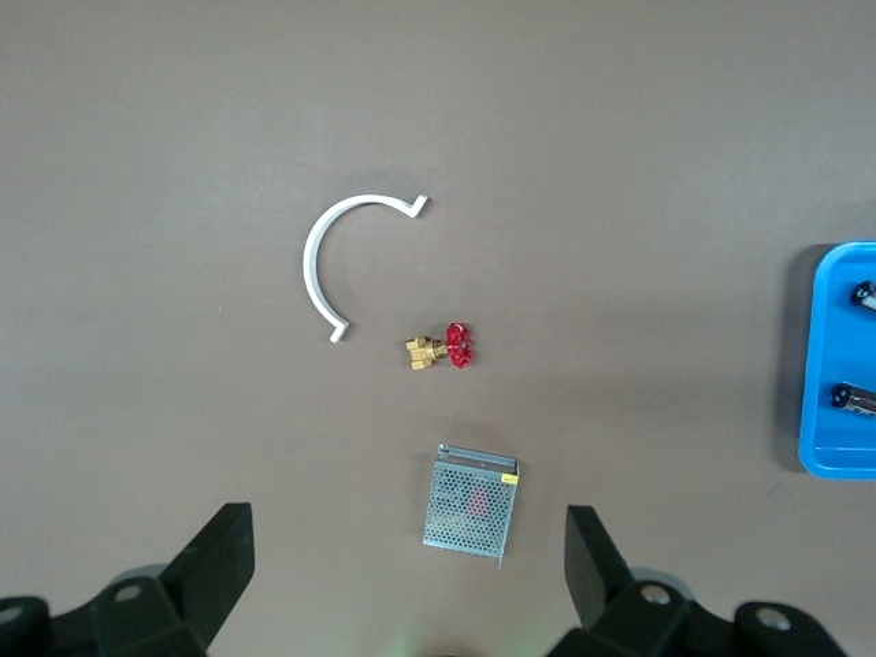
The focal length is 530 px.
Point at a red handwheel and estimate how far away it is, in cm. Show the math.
Pixel: (460, 352)
Edges: (456, 323), (462, 368)
Size in the image = √((462 − 456)² + (368 − 323)²) = 45 px
True size ≈ 5.1 cm
Distance = focal length × true size / size in the image = 530 × 5.1 / 45 = 60.1 cm
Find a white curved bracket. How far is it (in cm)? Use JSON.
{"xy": [311, 247], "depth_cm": 61.1}
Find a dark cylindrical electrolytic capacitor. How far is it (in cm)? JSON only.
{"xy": [846, 397], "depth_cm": 57.8}
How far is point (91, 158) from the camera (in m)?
0.638
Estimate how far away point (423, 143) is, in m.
0.599
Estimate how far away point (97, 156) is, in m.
0.637
